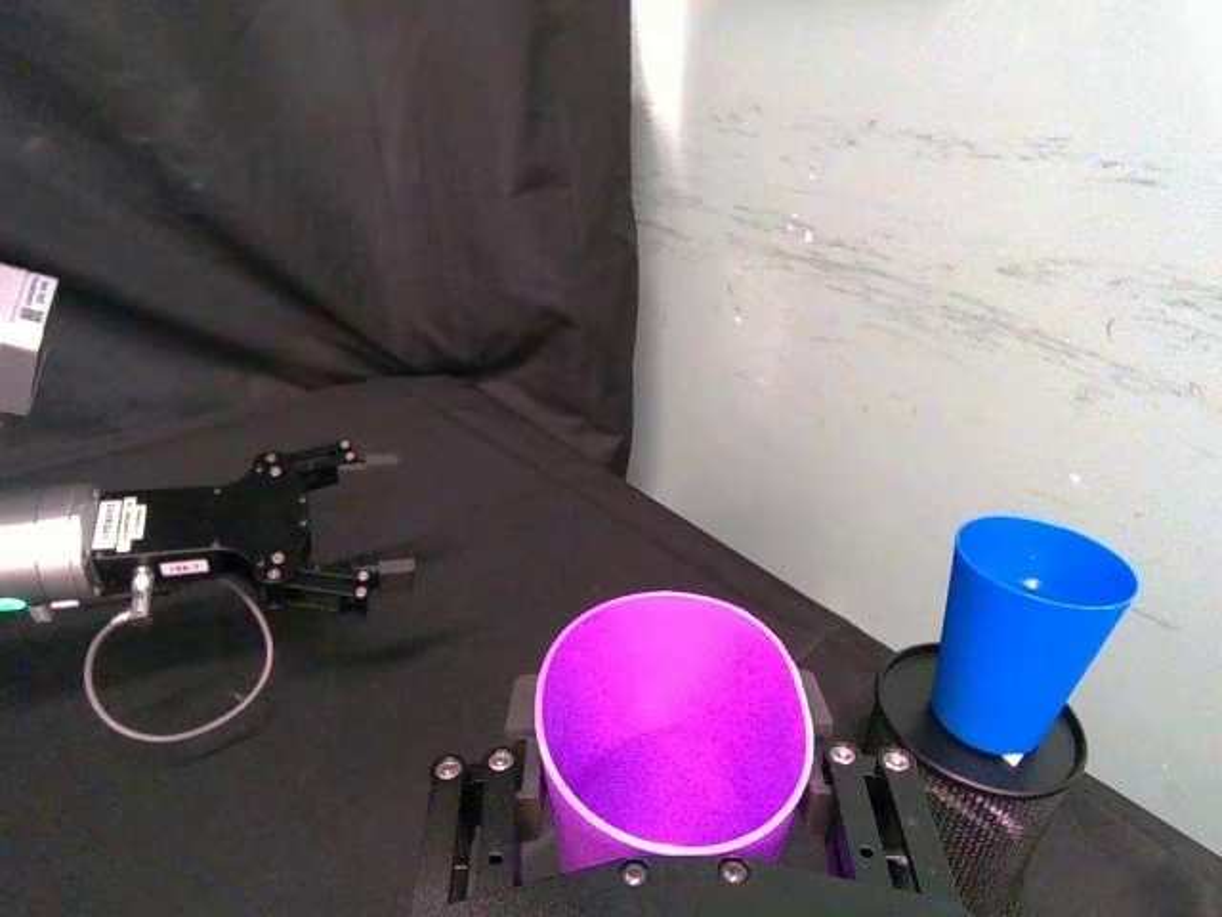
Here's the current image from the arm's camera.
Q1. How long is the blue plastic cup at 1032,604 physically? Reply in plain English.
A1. It's 9.5 centimeters long.

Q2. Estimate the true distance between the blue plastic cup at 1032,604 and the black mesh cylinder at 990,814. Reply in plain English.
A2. Just about 9.3 centimeters.

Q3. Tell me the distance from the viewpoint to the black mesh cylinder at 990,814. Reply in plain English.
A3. That's 29.1 centimeters.

